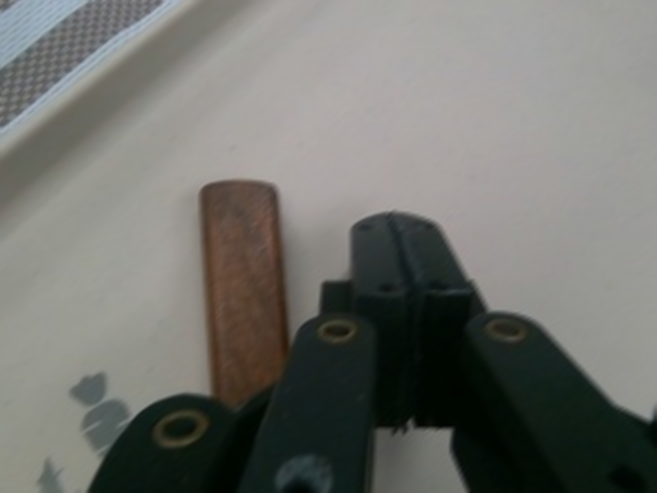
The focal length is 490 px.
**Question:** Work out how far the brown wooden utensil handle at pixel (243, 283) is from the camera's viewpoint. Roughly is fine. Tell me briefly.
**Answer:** 10 centimetres or so.

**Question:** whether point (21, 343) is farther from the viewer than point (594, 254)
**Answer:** no

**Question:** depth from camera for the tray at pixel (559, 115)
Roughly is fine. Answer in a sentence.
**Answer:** The camera is 14 centimetres from the tray at pixel (559, 115).

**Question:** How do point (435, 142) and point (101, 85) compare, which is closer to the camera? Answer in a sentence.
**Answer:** Point (101, 85) sits closer.

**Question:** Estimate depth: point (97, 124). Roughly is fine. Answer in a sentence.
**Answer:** That's 11 centimetres.

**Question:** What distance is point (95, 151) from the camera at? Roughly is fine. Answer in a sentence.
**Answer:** It's roughly 11 centimetres from the lens.

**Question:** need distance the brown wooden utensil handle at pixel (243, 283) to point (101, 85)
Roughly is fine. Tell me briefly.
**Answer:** Estimated: 5 centimetres.

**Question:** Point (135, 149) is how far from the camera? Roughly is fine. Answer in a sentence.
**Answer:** The depth is 11 centimetres.

